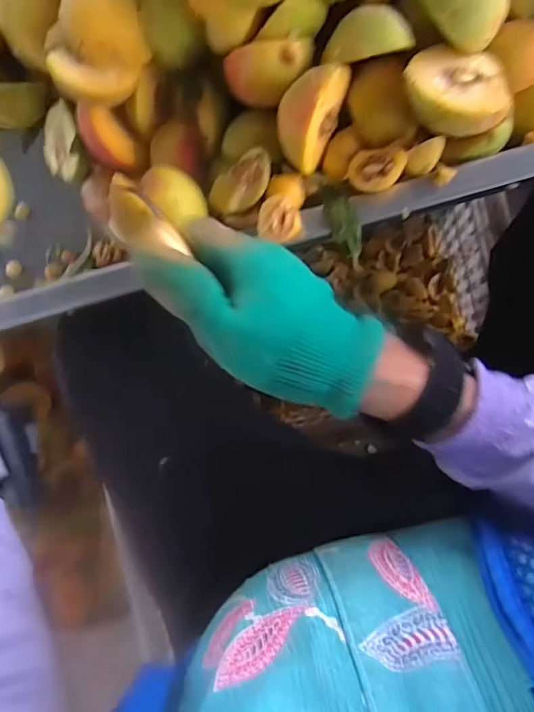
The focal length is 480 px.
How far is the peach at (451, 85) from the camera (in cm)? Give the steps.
Edges: (405, 91), (510, 91)
Physical size ~ 6.5 cm
Size in the image = 510 - 405 = 105 px
Distance from the camera = focal length * physical size / size in the image = 480 * 6.5 / 105 = 29.7 cm
